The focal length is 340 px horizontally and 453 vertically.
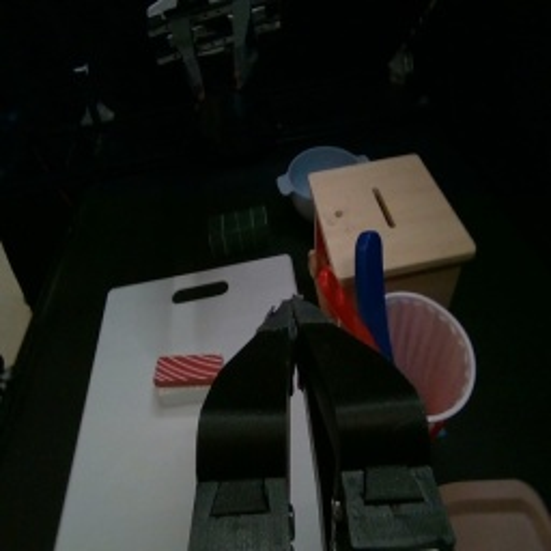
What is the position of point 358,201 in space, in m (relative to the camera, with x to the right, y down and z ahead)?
(0.098, -0.067, 0.399)

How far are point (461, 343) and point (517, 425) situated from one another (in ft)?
0.425

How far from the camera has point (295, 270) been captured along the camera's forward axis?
51.1 centimetres

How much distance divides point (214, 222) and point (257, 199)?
0.397 feet

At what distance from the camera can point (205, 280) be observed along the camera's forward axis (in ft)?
1.694

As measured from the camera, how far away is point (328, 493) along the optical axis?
100 mm

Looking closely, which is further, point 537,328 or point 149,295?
point 149,295

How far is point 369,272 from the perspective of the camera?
0.924 ft

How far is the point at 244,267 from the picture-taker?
525 millimetres

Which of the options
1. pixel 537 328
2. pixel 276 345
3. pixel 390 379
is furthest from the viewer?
pixel 537 328

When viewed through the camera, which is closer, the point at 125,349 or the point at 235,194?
the point at 125,349

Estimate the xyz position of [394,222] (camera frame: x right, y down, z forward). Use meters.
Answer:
(0.132, -0.045, 0.373)

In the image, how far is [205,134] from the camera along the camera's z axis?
0.690 meters

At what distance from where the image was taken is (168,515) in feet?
1.071

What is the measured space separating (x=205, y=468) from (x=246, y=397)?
0.047ft

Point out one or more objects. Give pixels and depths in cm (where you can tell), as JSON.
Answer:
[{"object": "board", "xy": [250, 302], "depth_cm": 48.1}, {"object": "blue bowl", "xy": [326, 168]}]

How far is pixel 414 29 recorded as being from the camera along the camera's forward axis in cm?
80.2

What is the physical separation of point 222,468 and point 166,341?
0.410 meters
